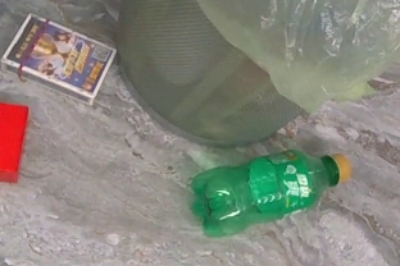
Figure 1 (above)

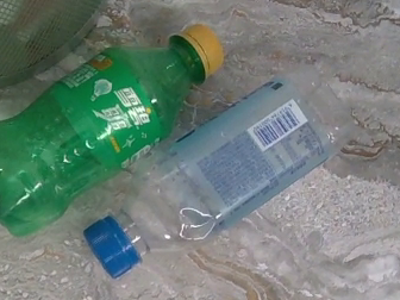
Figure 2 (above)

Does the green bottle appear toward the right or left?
left
